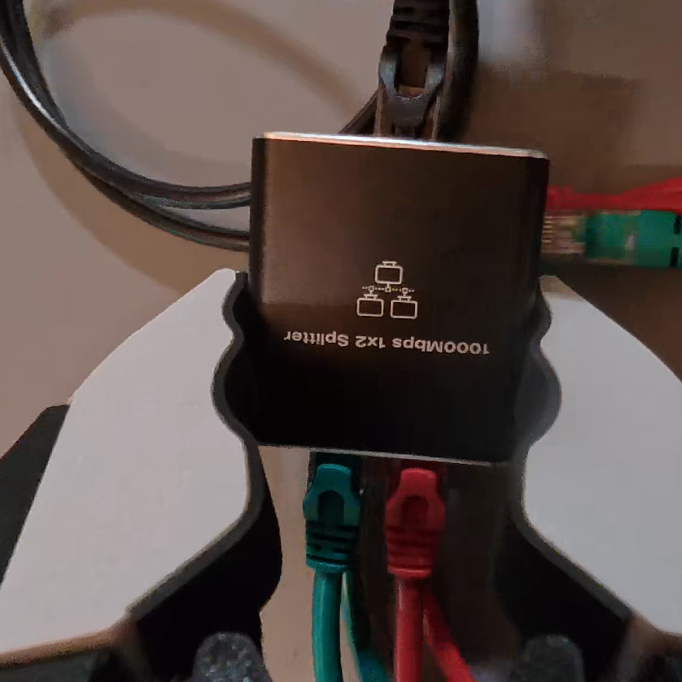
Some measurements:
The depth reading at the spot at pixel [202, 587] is 7 centimetres.
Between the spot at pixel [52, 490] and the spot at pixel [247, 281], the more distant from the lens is the spot at pixel [247, 281].
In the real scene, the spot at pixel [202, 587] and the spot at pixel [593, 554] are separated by 4 centimetres, point to point.
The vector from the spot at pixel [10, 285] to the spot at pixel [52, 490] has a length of 13 centimetres.
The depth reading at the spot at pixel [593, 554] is 7 centimetres.
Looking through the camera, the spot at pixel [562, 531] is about 7 centimetres away.
